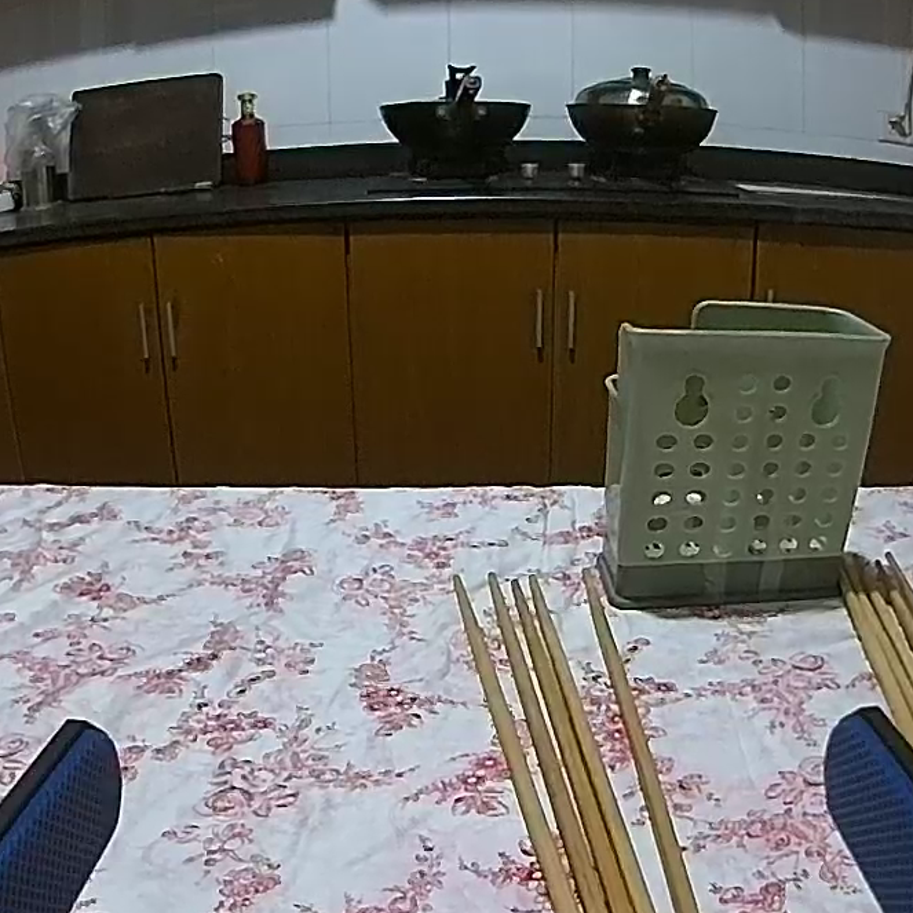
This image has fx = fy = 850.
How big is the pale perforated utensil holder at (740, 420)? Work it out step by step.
Physical size ≈ 15.3 cm
Opposite edges: (740, 600), (750, 303)
Size in the image = sqrt((750 - 740)^2 + (600 - 303)^2) = 297 px
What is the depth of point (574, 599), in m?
0.427
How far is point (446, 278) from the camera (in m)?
1.501
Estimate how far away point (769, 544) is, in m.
0.410
